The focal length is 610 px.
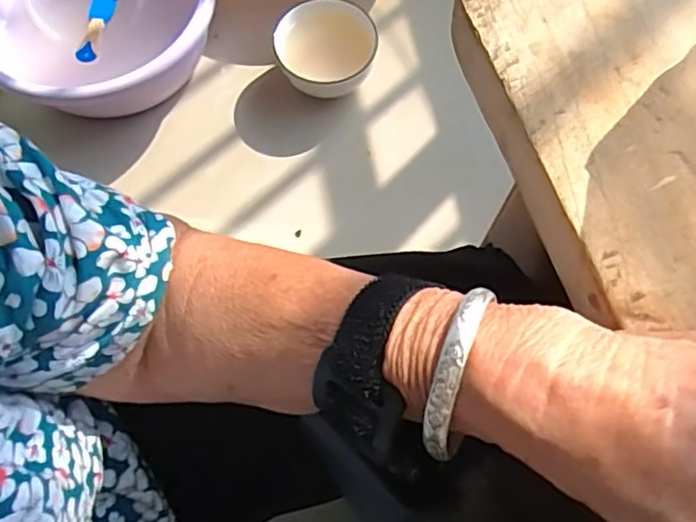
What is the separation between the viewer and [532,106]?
223mm

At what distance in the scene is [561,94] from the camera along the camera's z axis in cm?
22.5

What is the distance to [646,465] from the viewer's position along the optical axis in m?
0.154

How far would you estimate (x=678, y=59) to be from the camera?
23.1cm

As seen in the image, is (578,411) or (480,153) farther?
(480,153)

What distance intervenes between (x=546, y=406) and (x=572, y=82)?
127mm

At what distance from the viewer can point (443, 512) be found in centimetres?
63.6

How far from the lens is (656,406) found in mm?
157

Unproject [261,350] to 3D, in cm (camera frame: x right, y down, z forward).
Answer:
(-3.3, 3.3, 24.5)

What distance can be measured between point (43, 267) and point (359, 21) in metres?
0.646

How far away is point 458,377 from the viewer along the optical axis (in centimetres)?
18.8

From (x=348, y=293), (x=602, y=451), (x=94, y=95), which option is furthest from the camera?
(x=94, y=95)

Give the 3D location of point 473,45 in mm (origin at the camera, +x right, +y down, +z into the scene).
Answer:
(52, -90, 242)

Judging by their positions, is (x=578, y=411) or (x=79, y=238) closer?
(x=578, y=411)

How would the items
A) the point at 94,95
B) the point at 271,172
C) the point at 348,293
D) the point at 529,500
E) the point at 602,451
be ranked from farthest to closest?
1. the point at 271,172
2. the point at 94,95
3. the point at 529,500
4. the point at 348,293
5. the point at 602,451

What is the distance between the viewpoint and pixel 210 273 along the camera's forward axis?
268 millimetres

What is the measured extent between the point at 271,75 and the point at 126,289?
2.102ft

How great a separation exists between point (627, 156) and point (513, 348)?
0.092 metres

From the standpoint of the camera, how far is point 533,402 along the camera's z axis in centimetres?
17.2

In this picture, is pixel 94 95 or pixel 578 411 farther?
pixel 94 95

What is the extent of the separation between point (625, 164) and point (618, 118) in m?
0.020

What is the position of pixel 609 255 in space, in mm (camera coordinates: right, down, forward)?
(91, -3, 208)

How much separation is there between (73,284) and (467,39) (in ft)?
0.603
